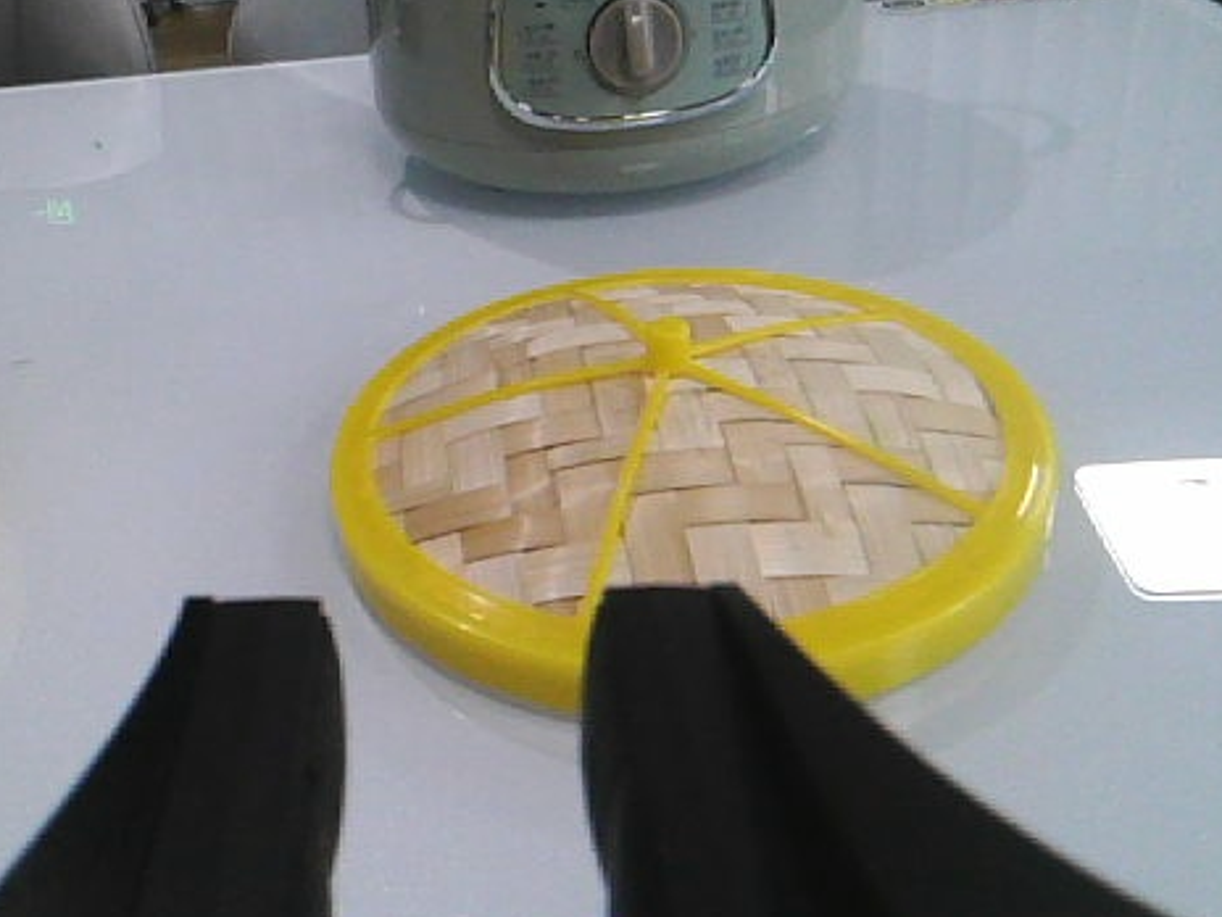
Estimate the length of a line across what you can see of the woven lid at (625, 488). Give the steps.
True span ~ 20.6 cm
Endpoints: (338, 504), (1051, 466)
Span in pixels = sqrt((1051 - 338)**2 + (504 - 466)**2) = 714 px
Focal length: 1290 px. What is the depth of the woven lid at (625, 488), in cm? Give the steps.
Depth = focal length * true span / span in pixels = 1290 * 20.6 / 714 = 37.2 cm
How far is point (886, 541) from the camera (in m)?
0.345
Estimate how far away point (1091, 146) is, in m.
0.609
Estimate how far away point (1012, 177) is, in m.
0.590
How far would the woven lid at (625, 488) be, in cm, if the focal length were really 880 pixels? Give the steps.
Depth = focal length * true span / span in pixels = 880 * 20.6 / 714 = 25.4 cm
